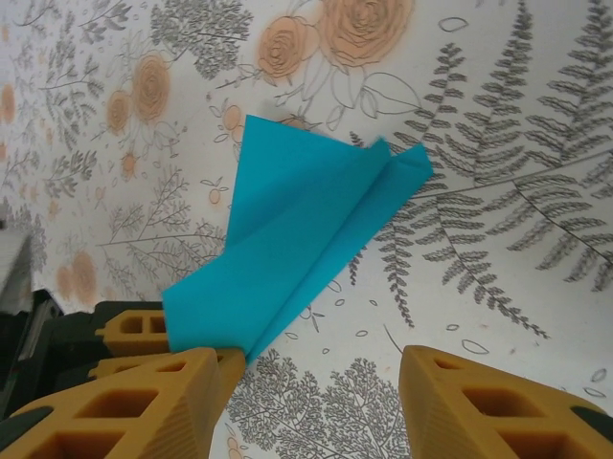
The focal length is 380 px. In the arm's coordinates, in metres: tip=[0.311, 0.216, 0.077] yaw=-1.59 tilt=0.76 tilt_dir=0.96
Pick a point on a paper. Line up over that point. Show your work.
Paper: pixel (296, 238)
Where the gripper would land: (411, 310)
Error right in the image ~ -0.038 m
Error up in the image ~ 0.026 m
Image right, in the arm's axes = (cos(yaw), sin(yaw)) = (cos(-1.59), sin(-1.59)) = (-0.019, -1.000)
Image up, in the arm's axes = (-sin(yaw), cos(yaw)) = (1.000, -0.019)
Move = error right * image right + error up * image up = -0.038 * (-0.019, -1.000) + 0.026 * (1.000, -0.019) = (0.027, 0.038) m
New position = tip + move = (0.311, 0.216) + (0.027, 0.038) = (0.338, 0.254) m
Distance to move = sqrt(0.027**2 + 0.038**2) = 0.047 m
Lined up before the move (within 0.02 m)? 0.047 >= 0.02, so no
